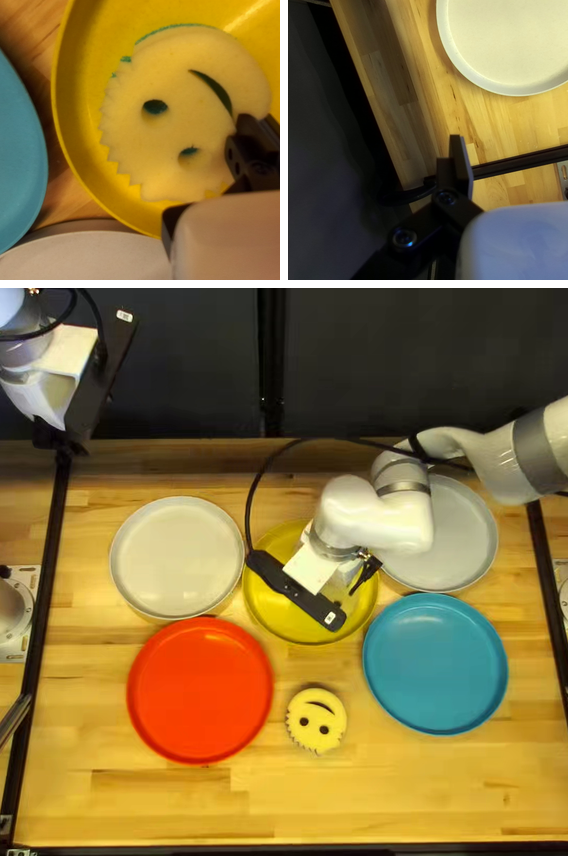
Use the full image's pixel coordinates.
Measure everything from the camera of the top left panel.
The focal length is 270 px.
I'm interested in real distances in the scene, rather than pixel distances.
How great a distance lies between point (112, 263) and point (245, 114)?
0.205 metres

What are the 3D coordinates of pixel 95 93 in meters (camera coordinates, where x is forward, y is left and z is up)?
(0.181, 0.029, 0.031)

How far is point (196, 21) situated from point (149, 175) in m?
0.095

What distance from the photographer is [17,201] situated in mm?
223

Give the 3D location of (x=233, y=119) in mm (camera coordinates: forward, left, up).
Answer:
(149, -51, 11)

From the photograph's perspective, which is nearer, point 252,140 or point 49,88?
point 252,140

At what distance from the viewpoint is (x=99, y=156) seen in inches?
8.09

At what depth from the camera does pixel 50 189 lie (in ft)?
0.739

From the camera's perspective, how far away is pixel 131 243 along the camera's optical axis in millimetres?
260

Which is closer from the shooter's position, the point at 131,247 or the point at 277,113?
the point at 277,113

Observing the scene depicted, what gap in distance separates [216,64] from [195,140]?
0.043 metres

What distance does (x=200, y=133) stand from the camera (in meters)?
0.152

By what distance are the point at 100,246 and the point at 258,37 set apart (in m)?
0.217

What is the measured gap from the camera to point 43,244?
253 mm

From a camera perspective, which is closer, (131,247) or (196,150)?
(196,150)

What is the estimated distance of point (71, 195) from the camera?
23.0 centimetres

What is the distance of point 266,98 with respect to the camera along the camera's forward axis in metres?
0.142
